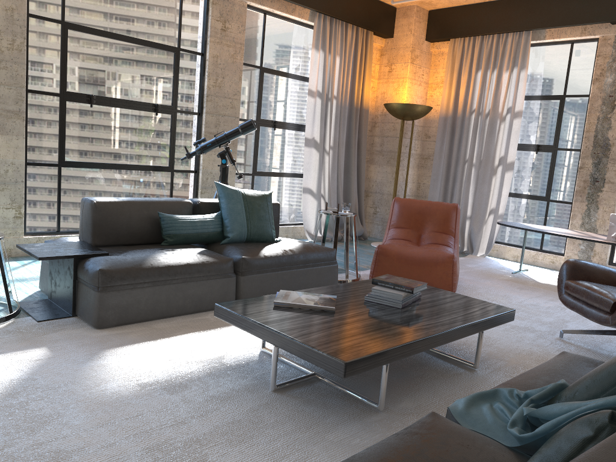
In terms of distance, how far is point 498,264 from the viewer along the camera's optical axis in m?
6.41

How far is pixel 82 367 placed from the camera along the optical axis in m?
2.55

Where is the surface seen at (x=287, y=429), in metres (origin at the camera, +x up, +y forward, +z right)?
(-0.80, 2.15, -0.08)

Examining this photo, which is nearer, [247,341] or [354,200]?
[247,341]

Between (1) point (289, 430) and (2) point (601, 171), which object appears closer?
(1) point (289, 430)

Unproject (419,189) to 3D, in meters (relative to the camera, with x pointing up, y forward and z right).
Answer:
(0.61, 7.78, 1.63)

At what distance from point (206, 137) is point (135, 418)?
4099mm

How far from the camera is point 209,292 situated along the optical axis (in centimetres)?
357

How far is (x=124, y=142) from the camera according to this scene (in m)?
5.25

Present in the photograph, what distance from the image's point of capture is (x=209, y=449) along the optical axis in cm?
196

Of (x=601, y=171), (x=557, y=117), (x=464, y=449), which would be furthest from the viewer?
(x=557, y=117)

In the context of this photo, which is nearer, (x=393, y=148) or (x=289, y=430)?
(x=289, y=430)

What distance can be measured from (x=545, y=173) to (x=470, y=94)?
1388 mm

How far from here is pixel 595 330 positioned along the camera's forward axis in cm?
359

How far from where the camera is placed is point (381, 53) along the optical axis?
7548 millimetres

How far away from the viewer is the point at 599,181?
603cm

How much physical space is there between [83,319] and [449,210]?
11.4ft

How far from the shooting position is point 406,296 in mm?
2967

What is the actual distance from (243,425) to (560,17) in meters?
5.98

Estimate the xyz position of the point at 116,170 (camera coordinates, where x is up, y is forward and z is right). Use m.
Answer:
(0.59, 5.25, -1.88)

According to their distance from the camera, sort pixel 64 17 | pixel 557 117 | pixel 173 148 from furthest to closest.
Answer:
pixel 557 117, pixel 173 148, pixel 64 17

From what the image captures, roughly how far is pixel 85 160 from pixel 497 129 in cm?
480

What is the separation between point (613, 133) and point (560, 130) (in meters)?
0.62
